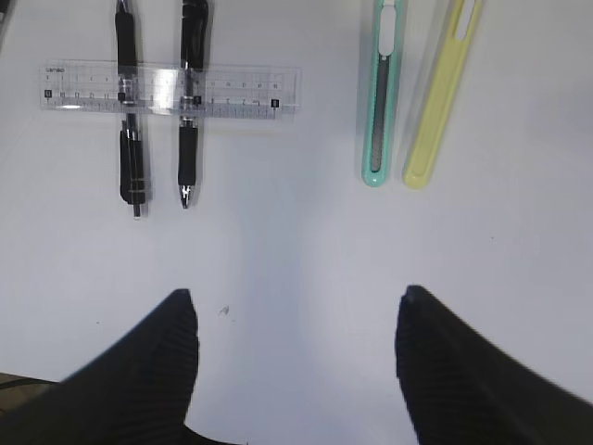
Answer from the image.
> Figure out whether the spot at (417, 26) or the spot at (566, 429) is nearer the camera. Reply in plain English.
The spot at (566, 429) is closer.
> Check: the spot at (197, 279) nearer than 0.7 m to camera? Answer yes or no.
Yes.
> What depth does the camera see the spot at (242, 208) at? Reply in plain English.
0.308 m from the camera.
> Looking at this photo, what's the depth of the spot at (484, 299)? Reply in plain English.
It's 0.299 m away.
> Tell me the distance from the camera to the spot at (149, 181). Reply in plain English.
The spot at (149, 181) sits about 0.312 m away.
